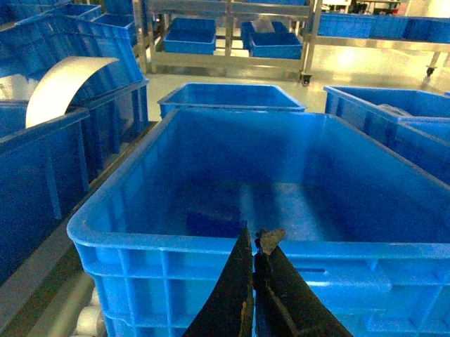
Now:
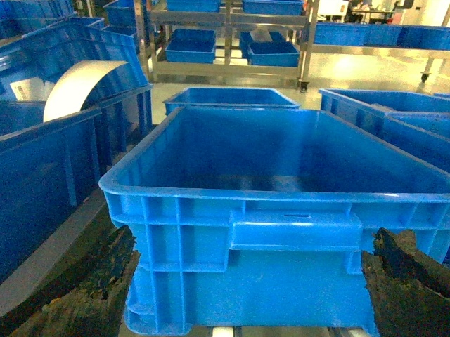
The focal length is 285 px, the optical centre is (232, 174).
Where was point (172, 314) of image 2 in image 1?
out of view
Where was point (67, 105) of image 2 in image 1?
[51, 107]
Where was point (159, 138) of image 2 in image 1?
[149, 152]
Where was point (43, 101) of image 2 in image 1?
[26, 101]
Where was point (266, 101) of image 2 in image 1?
[268, 100]
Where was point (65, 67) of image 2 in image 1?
[50, 63]
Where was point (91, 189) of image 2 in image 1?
[78, 197]
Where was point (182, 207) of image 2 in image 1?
[169, 258]
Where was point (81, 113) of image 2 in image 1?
[65, 117]
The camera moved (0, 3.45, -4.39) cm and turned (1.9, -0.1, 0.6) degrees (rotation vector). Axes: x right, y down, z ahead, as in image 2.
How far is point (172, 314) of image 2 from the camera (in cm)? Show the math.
Match in image 1: out of view, so can't triangulate
Depth by eye ≈ 27.5 cm
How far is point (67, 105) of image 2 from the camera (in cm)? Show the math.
Match in image 1: (51, 107)
Lens distortion: small
With the camera's turn undone = (51, 107) rotated by (-1.9, 0.1, -0.6) degrees = (52, 119)
Parallax in x = 52 - 67 = -15 px
Pixels from centre = 52 - 232 = -180 px
Depth = (focal length × move right - pixels from centre × move ahead) / parallax = (285 × 0 - (-180) × (-4.39)) / (-15) = (0 - 790.2) / (-15) = -790.2 / (-15) = 52.7 cm
